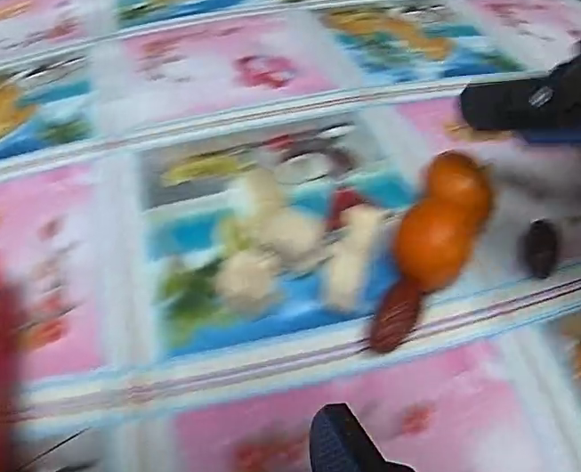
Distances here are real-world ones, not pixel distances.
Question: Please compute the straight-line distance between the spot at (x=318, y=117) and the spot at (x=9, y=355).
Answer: Just about 0.192 meters.

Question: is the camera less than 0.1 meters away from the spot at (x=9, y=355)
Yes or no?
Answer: No

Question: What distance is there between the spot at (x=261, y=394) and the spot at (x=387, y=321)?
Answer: roughly 0.049 meters

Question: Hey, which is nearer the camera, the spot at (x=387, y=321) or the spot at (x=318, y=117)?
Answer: Looks like the spot at (x=387, y=321).

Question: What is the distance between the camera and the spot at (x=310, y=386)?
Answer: About 0.179 meters.

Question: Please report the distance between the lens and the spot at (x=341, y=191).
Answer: Somewhere near 0.246 meters.

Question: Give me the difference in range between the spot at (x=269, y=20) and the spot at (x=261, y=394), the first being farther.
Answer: 0.199 meters more distance.

